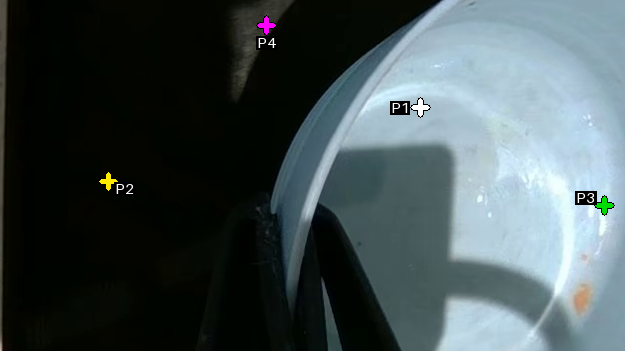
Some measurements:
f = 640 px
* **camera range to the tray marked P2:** 16.4 centimetres.
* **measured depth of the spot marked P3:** 17.4 centimetres.
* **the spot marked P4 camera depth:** 16.7 centimetres.
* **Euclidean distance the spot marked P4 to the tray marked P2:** 5.7 centimetres.
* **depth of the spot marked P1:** 16.5 centimetres.
